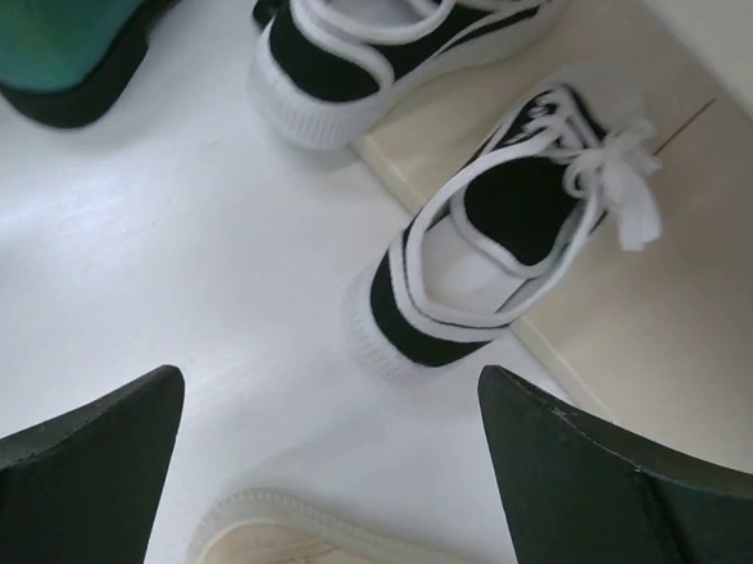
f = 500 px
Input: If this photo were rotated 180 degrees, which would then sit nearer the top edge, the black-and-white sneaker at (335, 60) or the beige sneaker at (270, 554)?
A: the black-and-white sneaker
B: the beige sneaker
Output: B: the beige sneaker
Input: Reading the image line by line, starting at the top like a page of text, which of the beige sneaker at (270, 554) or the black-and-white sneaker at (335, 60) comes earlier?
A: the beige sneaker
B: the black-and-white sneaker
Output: B: the black-and-white sneaker
